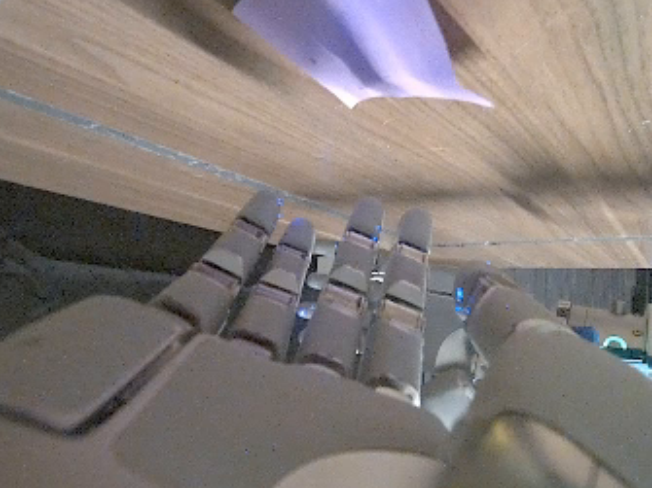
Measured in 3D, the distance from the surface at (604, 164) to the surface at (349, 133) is 163 millimeters.
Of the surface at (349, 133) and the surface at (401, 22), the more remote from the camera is the surface at (349, 133).
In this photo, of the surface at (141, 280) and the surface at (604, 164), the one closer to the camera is the surface at (604, 164).
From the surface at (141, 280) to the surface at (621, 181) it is 537 millimeters.
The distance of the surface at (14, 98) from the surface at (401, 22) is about 240 millimeters.
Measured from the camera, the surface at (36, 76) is 242 millimeters away.
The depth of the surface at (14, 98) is 273 millimeters.
